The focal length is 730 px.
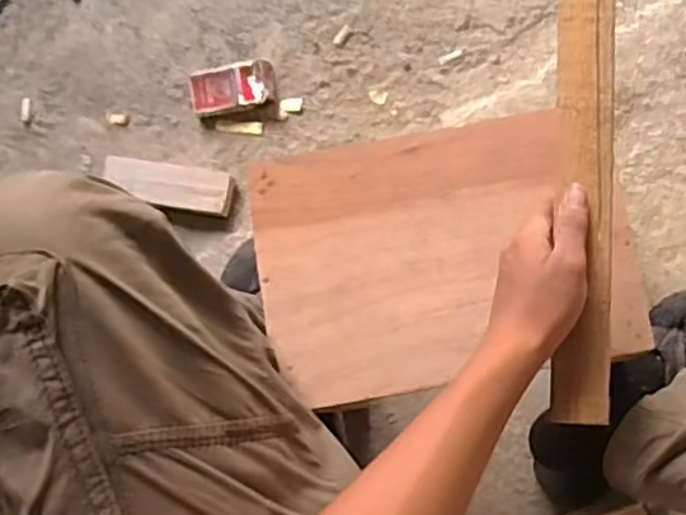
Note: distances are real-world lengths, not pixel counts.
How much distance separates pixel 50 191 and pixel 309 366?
289mm

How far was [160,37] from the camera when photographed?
3.270 ft

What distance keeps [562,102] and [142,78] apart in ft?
2.060

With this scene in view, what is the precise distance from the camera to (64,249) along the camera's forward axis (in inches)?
15.22

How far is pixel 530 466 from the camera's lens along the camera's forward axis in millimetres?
764

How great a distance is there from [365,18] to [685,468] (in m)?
0.661

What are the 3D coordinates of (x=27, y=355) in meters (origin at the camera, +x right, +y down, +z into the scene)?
(-0.137, 0.045, 0.364)

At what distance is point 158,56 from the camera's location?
3.252 feet

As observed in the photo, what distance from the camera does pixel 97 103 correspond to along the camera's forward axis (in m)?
1.005

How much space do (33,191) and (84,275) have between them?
0.162 ft

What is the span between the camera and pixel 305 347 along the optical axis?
63.5cm

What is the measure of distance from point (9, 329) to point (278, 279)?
0.992ft

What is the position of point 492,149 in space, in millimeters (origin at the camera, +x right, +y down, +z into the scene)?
(134, -95, 641)

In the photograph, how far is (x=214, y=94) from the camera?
37.13 inches

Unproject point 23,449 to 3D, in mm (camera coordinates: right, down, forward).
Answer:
(-141, 89, 368)

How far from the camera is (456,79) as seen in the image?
2.958 ft

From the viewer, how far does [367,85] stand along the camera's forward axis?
3.044ft
